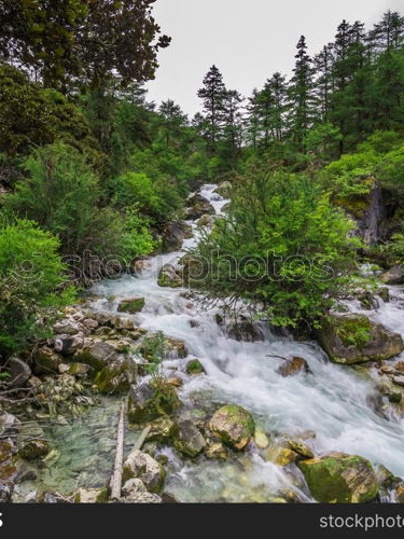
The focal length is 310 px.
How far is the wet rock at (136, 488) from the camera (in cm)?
390.2
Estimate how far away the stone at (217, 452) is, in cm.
478.3
